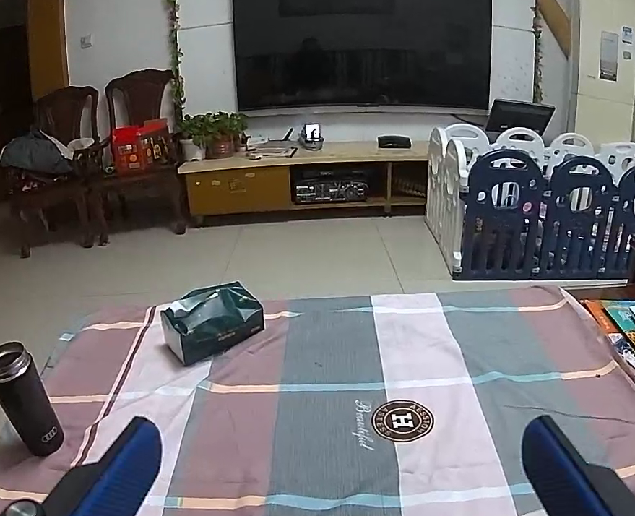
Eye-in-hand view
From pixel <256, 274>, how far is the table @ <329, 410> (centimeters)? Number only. 155.1
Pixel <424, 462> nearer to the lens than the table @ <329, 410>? Yes.
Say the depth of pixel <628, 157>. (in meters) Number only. 2.304
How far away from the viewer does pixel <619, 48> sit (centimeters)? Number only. 213.5
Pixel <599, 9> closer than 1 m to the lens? No.
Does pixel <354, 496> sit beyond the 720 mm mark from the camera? No.
